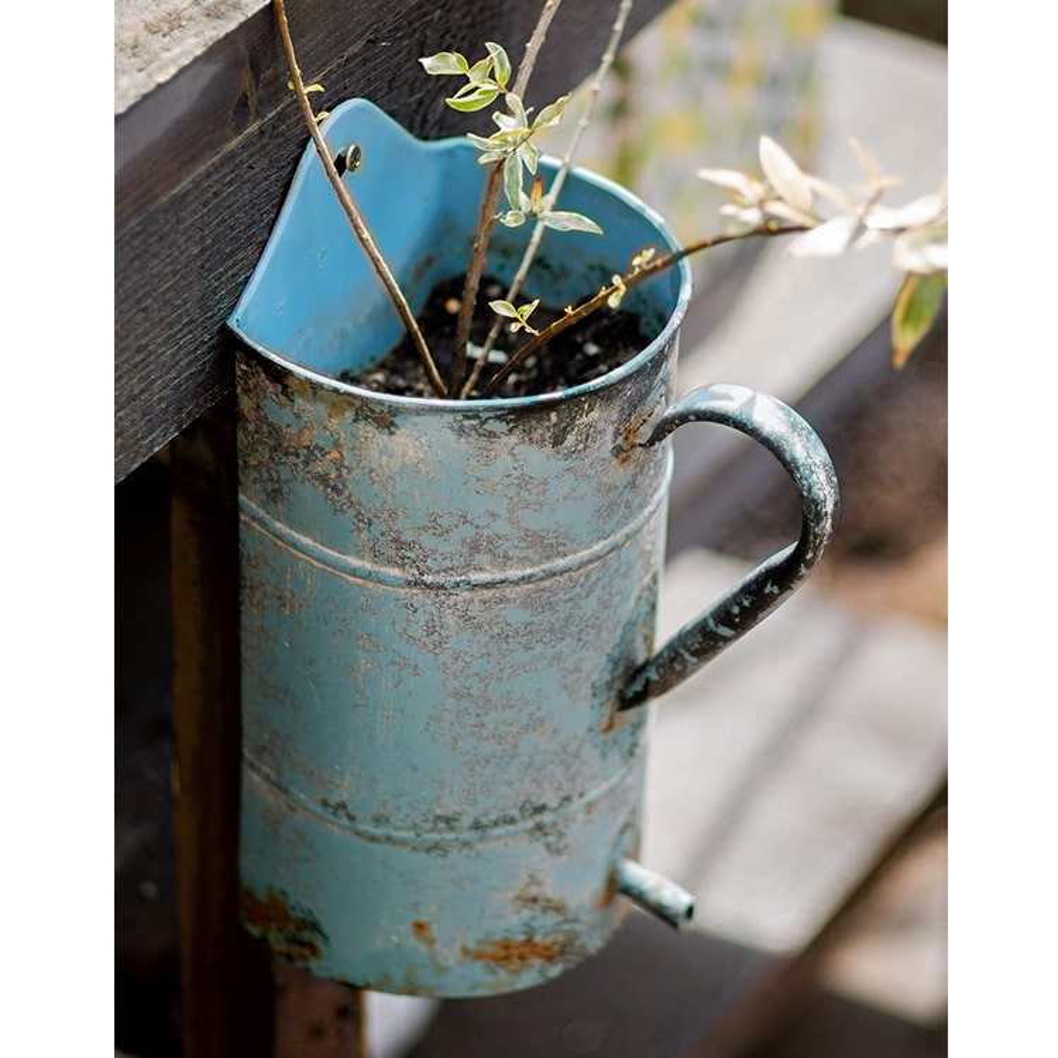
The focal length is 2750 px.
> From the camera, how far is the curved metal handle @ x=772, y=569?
About 920 millimetres.
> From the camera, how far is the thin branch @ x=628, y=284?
About 916 millimetres.
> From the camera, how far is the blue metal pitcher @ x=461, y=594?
About 895 millimetres.
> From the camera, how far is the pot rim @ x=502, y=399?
About 857 millimetres.
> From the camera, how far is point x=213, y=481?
About 981 millimetres.
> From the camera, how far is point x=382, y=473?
About 870 millimetres.
